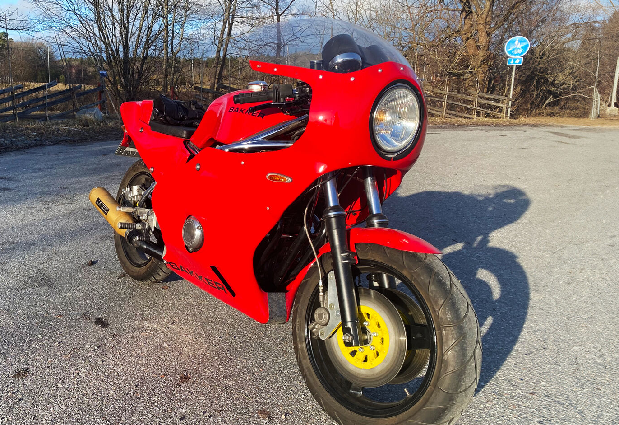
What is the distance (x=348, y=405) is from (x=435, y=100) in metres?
20.7

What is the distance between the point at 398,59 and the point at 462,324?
4.03 feet

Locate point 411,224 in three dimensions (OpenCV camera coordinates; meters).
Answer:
(1.04, 0.12, 5.07)

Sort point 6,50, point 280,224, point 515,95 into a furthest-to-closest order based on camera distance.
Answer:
point 515,95, point 6,50, point 280,224

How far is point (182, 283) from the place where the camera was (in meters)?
3.76

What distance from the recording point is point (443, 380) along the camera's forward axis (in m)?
1.94

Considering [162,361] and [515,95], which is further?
[515,95]

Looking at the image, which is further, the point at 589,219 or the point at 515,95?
the point at 515,95

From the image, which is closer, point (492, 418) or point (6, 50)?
point (492, 418)

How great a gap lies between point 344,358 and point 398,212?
135 inches

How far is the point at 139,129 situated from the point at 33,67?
1568 centimetres

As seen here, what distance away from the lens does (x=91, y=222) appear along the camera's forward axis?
498 centimetres

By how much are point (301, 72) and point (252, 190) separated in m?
0.59

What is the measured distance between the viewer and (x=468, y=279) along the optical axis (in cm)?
373

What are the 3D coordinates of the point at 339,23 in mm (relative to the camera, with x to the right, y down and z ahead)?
(153, -983, 2549)

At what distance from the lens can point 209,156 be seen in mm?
2604

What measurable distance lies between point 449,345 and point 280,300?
91 cm

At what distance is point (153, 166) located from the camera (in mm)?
3294

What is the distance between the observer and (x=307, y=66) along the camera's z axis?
232 centimetres

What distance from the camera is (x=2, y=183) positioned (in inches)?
255

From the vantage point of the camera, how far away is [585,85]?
1085 inches

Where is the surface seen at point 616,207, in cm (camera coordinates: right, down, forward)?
(376, -7, 608)

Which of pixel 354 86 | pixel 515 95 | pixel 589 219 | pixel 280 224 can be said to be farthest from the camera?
pixel 515 95
